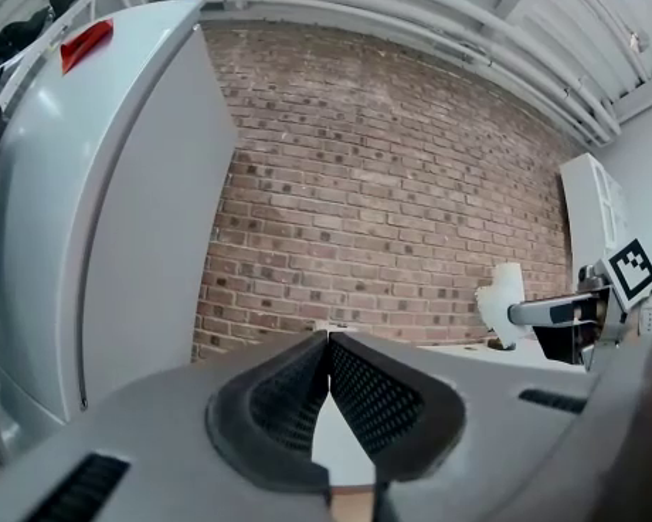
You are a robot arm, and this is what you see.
(1) What distance is the spot at column 468, row 107 from the camera at in m?
Solution: 0.973m.
(2) How much distance lies between the spot at column 318, row 220 and the spot at column 468, row 107, point to point in m?
Solution: 1.207m.
(3) What's the distance to the spot at column 488, row 78 from the camera position in m?
Solution: 1.032m.
(4) I'm trying to figure out if the spot at column 318, row 220 or the spot at column 213, row 146 is closer to the camera. Which?
Solution: The spot at column 213, row 146.
(5) How much distance separates the camera from the spot at column 418, row 135 in m?
Solution: 0.910m.
